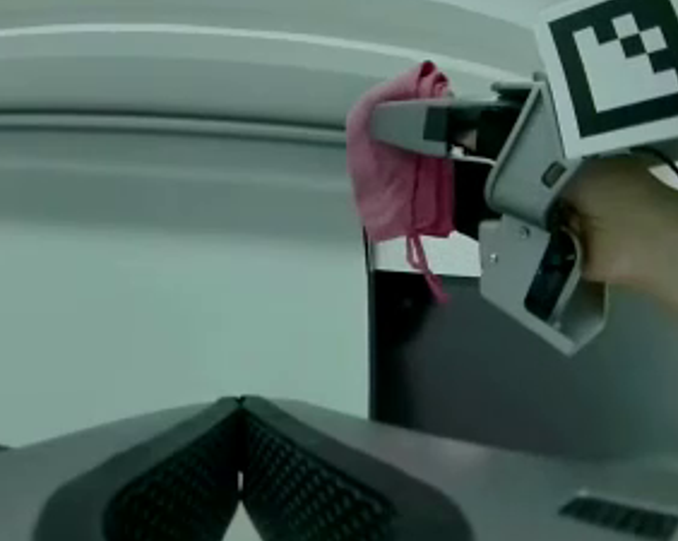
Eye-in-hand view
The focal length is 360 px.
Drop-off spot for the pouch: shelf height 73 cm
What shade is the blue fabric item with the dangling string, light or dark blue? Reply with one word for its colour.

Pink

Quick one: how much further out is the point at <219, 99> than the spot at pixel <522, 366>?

51 centimetres.

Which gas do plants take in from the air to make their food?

Carbon dioxide

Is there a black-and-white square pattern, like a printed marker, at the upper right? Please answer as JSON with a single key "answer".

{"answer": "yes"}

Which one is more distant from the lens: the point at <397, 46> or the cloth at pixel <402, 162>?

The point at <397, 46>.

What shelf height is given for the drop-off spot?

73 cm

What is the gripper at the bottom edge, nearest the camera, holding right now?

Nothing visible

